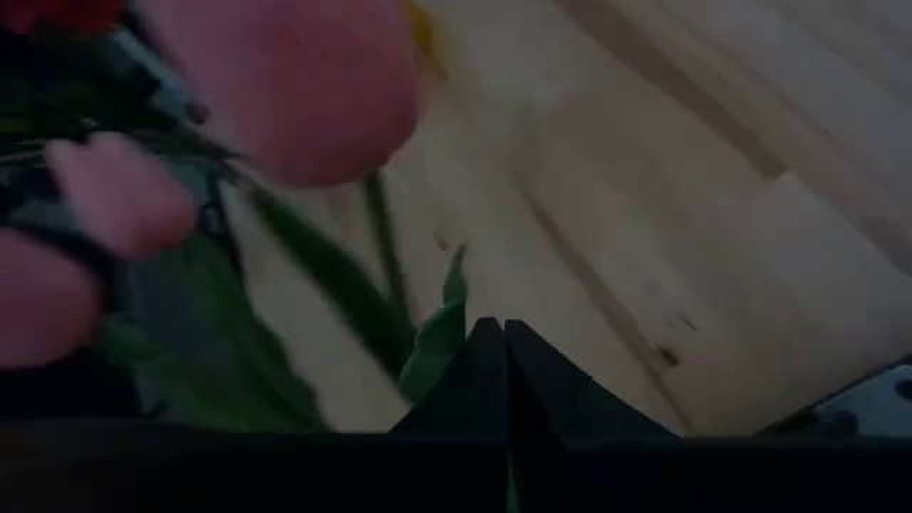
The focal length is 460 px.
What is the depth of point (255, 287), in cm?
53.7
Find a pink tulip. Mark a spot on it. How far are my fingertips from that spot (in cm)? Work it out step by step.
Where the fingertips would meet: pixel (504, 338), depth ≈ 10.9 cm
Pink tulip: pixel (128, 198), depth ≈ 15.7 cm
Ahead = object depth - fingertip depth = 15.7 - 10.9 = 4.8 cm
Right of the fingertips ≈ -12.3 cm
Down from the fingertips ≈ -3.9 cm
Total distance = sqrt(ahead^2 + right^2 + down^2) = sqrt(4.8^2 + (-12.3)^2 + (-3.9)^2) = 13.8 cm
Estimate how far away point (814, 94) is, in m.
0.29
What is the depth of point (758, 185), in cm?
29.4
